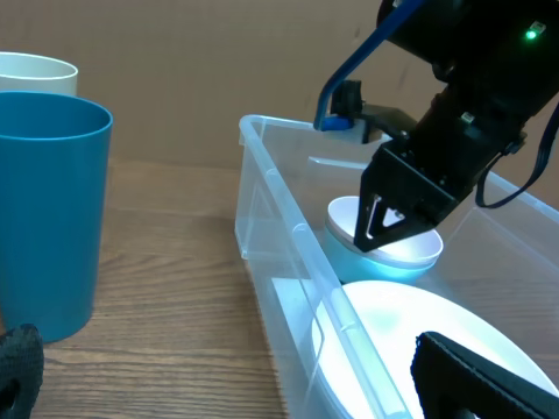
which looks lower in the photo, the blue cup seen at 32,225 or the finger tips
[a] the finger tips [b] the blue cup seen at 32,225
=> [a] the finger tips
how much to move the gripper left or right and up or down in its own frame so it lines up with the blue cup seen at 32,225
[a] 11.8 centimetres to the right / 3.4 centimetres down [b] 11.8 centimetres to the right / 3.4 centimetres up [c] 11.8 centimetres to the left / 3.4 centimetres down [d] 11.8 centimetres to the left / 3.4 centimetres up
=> [c] 11.8 centimetres to the left / 3.4 centimetres down
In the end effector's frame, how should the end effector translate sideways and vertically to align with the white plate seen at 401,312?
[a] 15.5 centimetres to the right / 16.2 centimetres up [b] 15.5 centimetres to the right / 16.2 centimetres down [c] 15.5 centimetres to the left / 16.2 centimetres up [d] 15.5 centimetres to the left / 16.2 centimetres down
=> [b] 15.5 centimetres to the right / 16.2 centimetres down
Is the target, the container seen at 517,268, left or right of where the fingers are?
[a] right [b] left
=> [a] right
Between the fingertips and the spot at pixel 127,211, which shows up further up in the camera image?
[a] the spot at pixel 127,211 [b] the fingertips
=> [a] the spot at pixel 127,211
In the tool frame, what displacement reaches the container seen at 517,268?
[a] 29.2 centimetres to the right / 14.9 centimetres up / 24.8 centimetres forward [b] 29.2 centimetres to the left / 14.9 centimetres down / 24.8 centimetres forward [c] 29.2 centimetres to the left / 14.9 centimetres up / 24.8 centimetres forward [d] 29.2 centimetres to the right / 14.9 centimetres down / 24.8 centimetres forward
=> [d] 29.2 centimetres to the right / 14.9 centimetres down / 24.8 centimetres forward
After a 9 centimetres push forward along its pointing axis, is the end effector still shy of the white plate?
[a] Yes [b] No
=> [a] Yes
